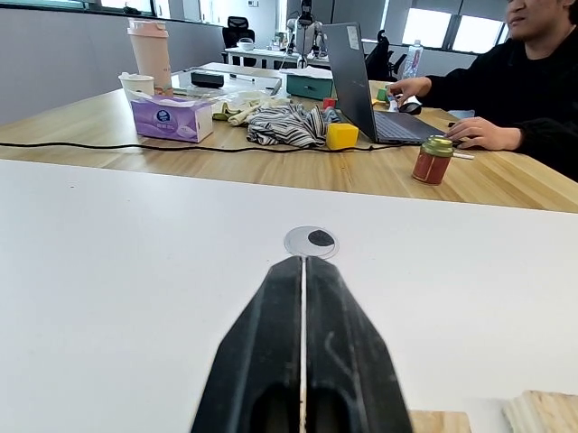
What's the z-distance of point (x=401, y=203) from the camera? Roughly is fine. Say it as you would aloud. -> thirty-eight centimetres
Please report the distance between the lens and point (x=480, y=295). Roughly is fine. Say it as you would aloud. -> twenty-five centimetres
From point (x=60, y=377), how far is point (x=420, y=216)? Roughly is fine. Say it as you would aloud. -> thirty-eight centimetres
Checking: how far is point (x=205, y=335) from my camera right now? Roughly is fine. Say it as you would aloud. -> nineteen centimetres
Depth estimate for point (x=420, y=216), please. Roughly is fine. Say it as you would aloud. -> thirty-six centimetres
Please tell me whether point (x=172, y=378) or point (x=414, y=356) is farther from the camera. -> point (x=414, y=356)
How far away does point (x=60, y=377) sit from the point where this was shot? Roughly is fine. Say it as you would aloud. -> sixteen centimetres
